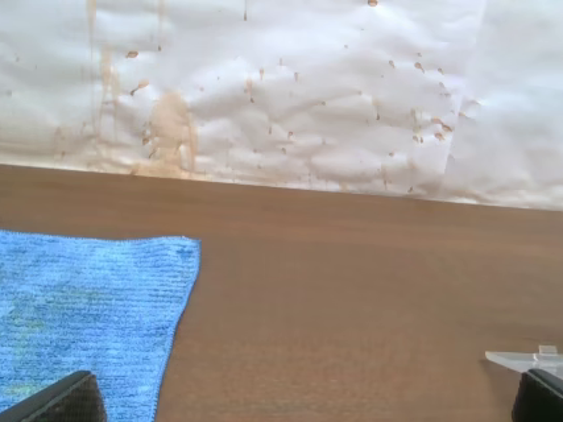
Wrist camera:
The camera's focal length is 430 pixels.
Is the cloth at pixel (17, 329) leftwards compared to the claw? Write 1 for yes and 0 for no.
1
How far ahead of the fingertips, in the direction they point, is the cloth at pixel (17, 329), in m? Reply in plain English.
The forward offset of the cloth at pixel (17, 329) from the gripper's fingertips along the gripper's axis is 0.172 m.
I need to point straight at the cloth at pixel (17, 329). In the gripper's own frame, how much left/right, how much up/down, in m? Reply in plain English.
In the gripper's frame, pointing the fingers straight at the cloth at pixel (17, 329) calls for a shift of 0.225 m to the left and 0.130 m down.
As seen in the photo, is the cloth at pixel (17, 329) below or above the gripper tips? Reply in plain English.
The cloth at pixel (17, 329) appears above the gripper tips in the photo.
